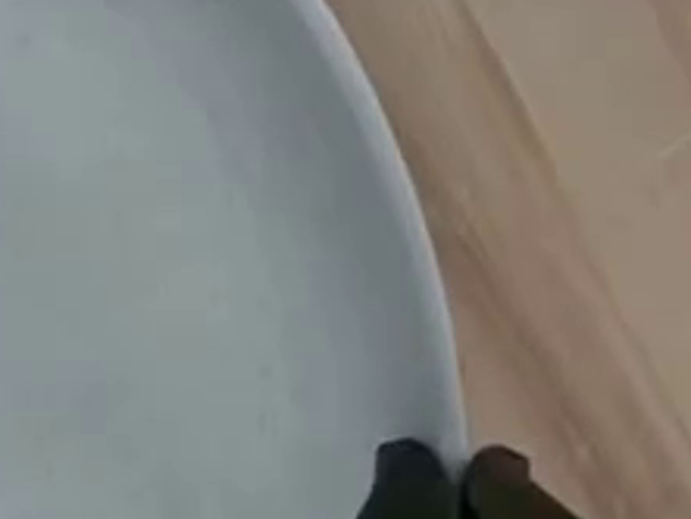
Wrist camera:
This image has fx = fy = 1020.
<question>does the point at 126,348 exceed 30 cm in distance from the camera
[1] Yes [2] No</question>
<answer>[2] No</answer>
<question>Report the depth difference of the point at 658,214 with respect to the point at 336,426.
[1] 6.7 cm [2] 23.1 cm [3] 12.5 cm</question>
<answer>[3] 12.5 cm</answer>
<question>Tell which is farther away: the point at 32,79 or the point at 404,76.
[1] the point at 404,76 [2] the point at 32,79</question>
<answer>[1] the point at 404,76</answer>
